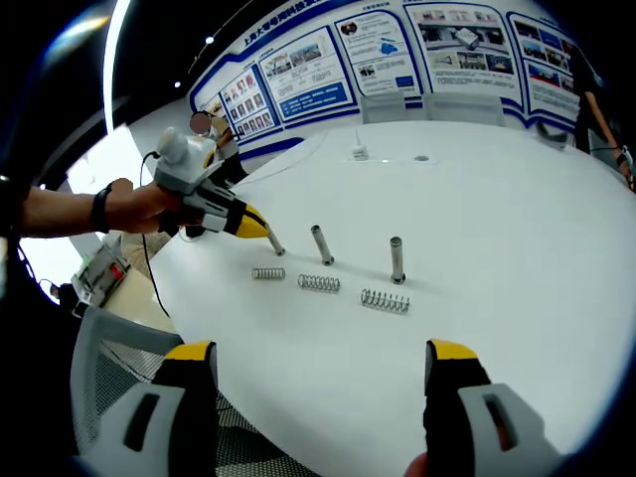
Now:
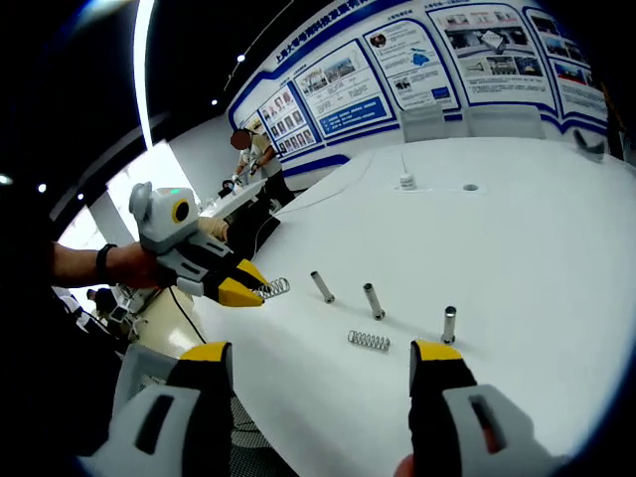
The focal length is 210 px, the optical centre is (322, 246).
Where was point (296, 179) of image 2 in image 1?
[252, 162]
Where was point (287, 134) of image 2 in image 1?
[246, 117]
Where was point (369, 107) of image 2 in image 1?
[330, 92]
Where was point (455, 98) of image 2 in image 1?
[419, 87]
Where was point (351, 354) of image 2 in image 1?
[302, 298]
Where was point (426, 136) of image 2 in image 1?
[385, 121]
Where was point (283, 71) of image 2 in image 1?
[249, 54]
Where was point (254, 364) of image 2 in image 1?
[209, 320]
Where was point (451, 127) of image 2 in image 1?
[411, 113]
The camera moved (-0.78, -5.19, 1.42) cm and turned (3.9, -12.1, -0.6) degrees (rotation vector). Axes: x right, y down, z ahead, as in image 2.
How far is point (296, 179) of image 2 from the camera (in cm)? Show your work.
Match in image 1: (252, 162)
Lens distortion: too large to triangulate
Depth ≈ 381.6 cm
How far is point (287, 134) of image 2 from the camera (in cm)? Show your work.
Match in image 1: (246, 117)
Lens distortion: too large to triangulate
Depth ≈ 314.9 cm
